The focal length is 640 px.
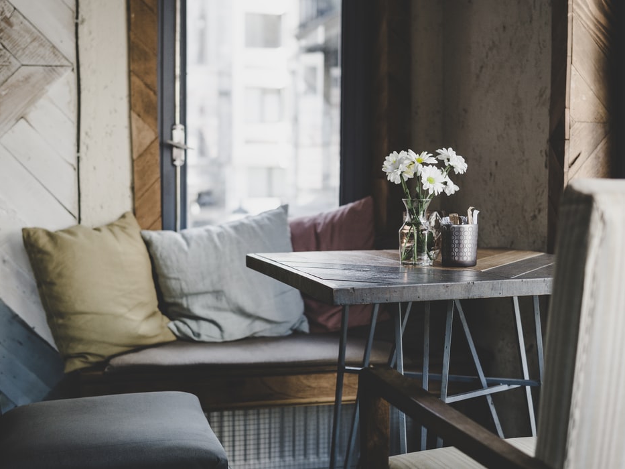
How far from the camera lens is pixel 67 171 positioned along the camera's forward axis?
2.55 meters

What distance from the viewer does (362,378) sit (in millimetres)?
1168

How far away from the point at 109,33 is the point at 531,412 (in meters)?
2.09

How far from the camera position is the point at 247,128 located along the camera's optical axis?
2.82 meters

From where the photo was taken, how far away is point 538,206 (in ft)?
7.40

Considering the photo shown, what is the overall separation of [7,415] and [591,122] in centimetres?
189

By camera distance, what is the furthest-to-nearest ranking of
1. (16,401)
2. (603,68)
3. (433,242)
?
(16,401) → (603,68) → (433,242)

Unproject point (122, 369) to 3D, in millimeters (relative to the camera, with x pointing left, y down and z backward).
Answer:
(639, 455, -2153)

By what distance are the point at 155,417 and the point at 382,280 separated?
607mm

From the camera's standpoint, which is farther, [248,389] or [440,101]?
[440,101]

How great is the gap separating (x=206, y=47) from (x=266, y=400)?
1509 millimetres

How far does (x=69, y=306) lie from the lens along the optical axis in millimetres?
2269

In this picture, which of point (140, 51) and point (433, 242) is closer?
point (433, 242)

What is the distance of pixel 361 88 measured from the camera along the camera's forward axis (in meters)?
2.93

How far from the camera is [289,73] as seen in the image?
288 cm

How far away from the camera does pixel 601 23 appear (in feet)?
6.70

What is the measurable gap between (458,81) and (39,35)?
173 cm

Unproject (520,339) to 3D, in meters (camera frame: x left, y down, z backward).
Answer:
(-0.60, 0.30, -1.87)

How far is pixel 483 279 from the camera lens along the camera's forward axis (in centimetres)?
143

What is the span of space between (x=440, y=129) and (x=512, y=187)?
62 centimetres

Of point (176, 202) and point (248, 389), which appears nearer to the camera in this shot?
point (248, 389)

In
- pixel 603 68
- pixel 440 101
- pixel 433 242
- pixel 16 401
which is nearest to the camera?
pixel 433 242

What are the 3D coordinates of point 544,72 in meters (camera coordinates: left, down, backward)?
(-0.79, -0.55, -2.20)
